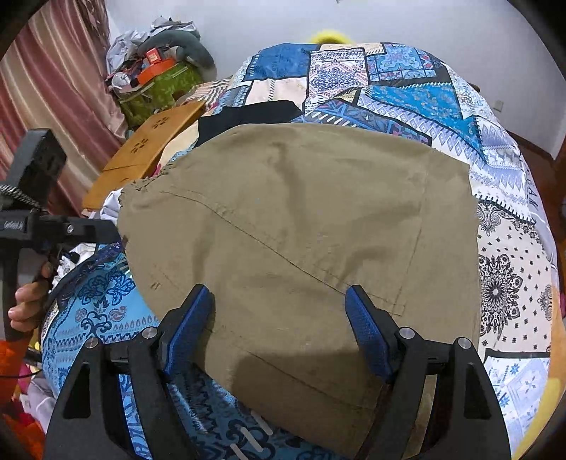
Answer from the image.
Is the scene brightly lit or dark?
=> Brightly lit
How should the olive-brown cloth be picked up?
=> Pinch a fold of the cloth and lift it gently so it doesn't snag.
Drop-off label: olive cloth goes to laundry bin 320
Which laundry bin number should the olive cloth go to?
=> Bin 320
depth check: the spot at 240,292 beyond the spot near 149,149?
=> no
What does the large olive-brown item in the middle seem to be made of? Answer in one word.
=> Fabric
